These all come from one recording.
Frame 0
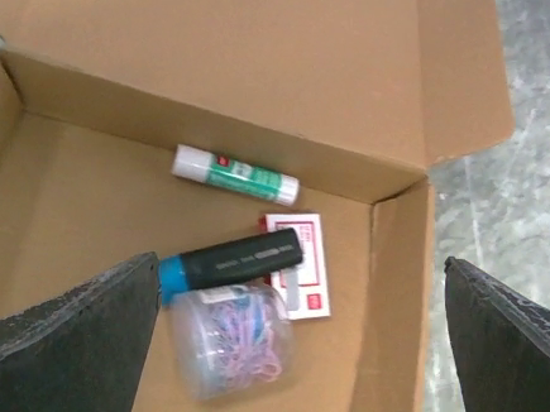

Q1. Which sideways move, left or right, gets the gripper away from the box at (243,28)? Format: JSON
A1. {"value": "right"}

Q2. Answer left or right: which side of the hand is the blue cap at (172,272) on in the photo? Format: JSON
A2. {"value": "left"}

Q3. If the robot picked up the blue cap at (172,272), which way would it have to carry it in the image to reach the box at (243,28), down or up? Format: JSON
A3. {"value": "up"}

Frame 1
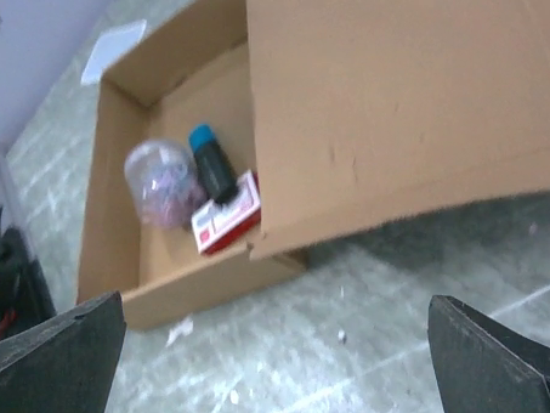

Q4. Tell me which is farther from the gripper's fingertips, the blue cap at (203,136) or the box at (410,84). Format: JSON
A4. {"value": "blue cap"}

